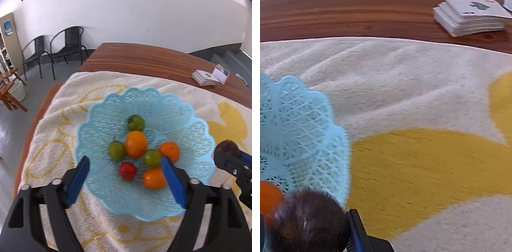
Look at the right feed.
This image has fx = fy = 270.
distance camera to the brown fuzzy fruit at pixel (309, 236): 9 cm
distance camera to the basket at pixel (264, 107): 23 cm
distance camera to point (331, 37): 35 cm
distance camera to point (386, 161): 23 cm
